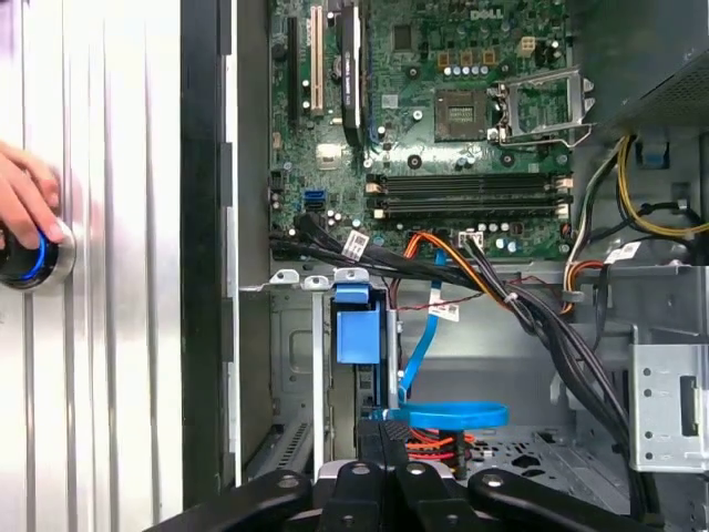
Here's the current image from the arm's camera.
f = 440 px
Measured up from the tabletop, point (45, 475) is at 0.0 centimeters.
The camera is 37.8 centimeters above the tabletop.
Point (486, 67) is 2.0 centimeters above the tabletop.
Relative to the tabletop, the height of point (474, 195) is 2.6 centimeters.
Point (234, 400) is 16.8 centimeters above the tabletop.
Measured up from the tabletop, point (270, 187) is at 2.4 centimeters.
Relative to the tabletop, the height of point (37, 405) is 0.0 centimeters.
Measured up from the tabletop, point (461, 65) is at 1.6 centimeters.
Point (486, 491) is 26.9 centimeters above the tabletop.
